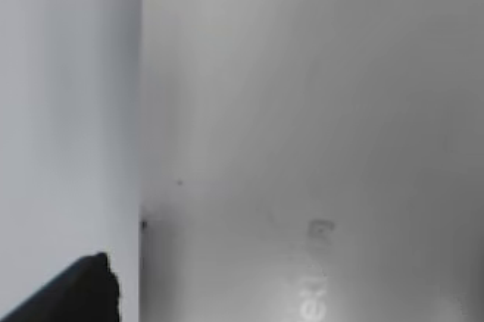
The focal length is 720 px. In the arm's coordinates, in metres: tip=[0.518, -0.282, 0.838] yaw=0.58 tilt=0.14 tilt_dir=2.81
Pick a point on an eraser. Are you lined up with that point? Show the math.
Eraser: at (336, 219)
Where the gripper would land: (325, 280)
Error right in the image ≈ 0.001 m
Error up in the image ≈ 0.011 m
Image right, in the arm's axes = (cos(yaw), sin(yaw)) = (cos(0.58), sin(0.58)) = (0.836, 0.548)
Image up, in the arm's axes = (-sin(yaw), cos(yaw)) = (-0.548, 0.836)
Move = error right * image right + error up * image up = 0.001 * (0.836, 0.548) + 0.011 * (-0.548, 0.836) = (-0.005, 0.010) m
Target = tip + move = (0.518, -0.282) + (-0.005, 0.010) = (0.513, -0.272) m
Length of the move = sqrt((-0.005)^2 + 0.010^2) = 0.011 m
Lined up (within 0.02 m)? 0.011 < 0.02, so yes
